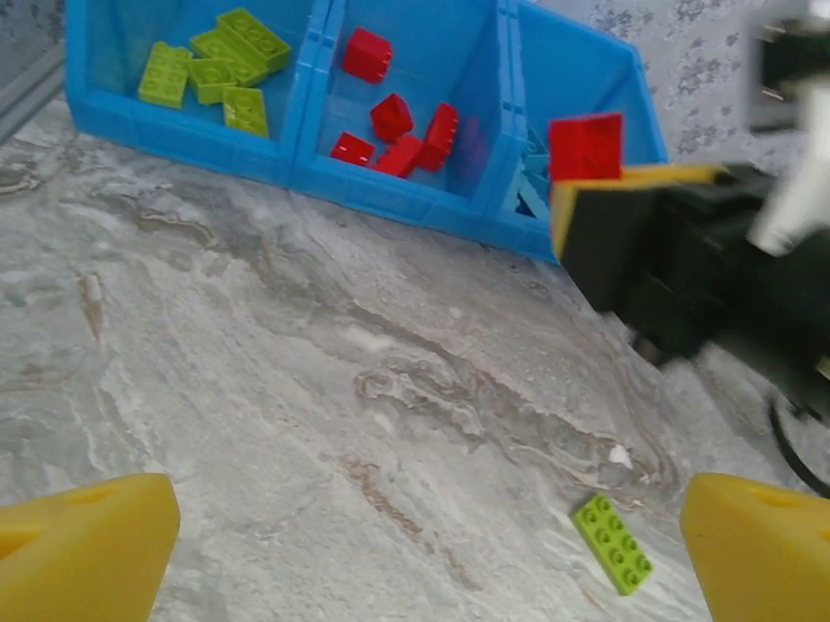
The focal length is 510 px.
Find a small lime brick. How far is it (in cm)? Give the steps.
Location: (243, 104)
Edges: (223, 112), (265, 112)
Apparent size = 265 - 223 = 42 px
True size: about 3.3 cm
Depth = focal length * true size / apparent size = 510 * 3.3 / 42 = 40.1 cm
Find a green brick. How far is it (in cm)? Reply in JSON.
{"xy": [615, 547], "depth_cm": 36.5}
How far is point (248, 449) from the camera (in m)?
0.323
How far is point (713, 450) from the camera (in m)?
0.452
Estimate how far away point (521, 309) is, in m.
0.454
